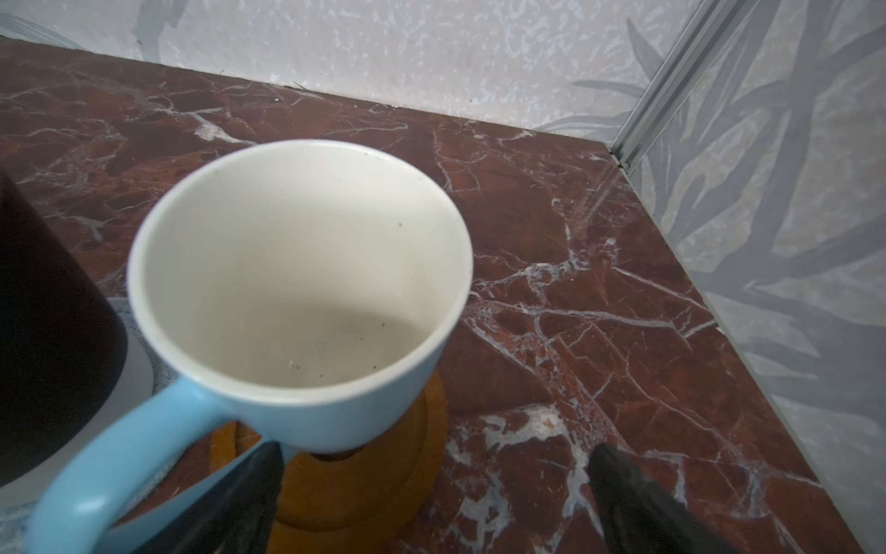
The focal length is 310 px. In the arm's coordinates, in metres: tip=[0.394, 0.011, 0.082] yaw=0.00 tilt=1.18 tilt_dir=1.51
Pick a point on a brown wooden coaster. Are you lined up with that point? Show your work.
Brown wooden coaster: at (363, 479)
Going straight down, the gripper lands at: (412, 493)
Error right in the picture ≈ -0.022 m
Error up in the picture ≈ 0.004 m
Picture right, in the arm's axes = (cos(yaw), sin(yaw)) = (cos(0.00), sin(0.00)) = (1.000, 0.000)
Picture up, in the arm's axes = (-sin(yaw), cos(yaw)) = (0.000, 1.000)
Move = error right × picture right + error up × picture up = -0.022 × (1.000, 0.000) + 0.004 × (0.000, 1.000) = (-0.022, 0.004) m
Target = tip + move = (0.394, 0.011) + (-0.022, 0.004) = (0.372, 0.015) m
Distance to move = √((-0.022)² + 0.004²) = 0.022 m
Lined up (within 0.02 m)? 0.022 ≥ 0.02, so no
